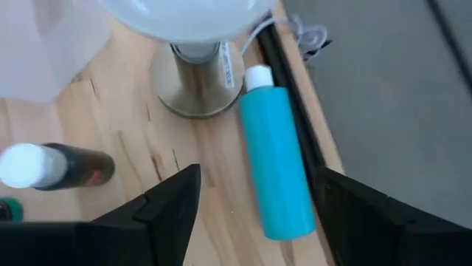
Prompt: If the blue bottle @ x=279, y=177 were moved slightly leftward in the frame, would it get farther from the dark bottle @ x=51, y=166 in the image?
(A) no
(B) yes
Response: (A) no

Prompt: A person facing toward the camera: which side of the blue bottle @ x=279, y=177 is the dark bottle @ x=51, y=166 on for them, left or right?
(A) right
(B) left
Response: (A) right

